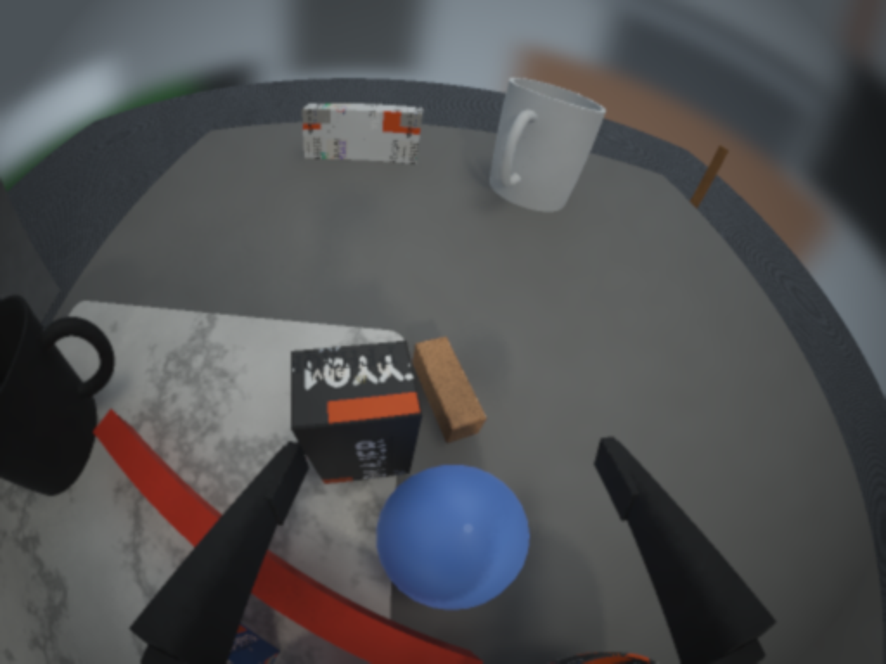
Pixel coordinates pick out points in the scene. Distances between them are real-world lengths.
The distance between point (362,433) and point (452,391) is 6.8 cm.
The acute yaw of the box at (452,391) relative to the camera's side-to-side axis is 68°.
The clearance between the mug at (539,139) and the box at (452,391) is 17.2 cm.
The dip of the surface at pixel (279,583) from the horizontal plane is 0°.
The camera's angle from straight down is 40°.
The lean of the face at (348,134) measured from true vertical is 0°.
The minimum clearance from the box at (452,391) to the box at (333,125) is 25.5 cm.
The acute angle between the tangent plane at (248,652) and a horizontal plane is 90°.
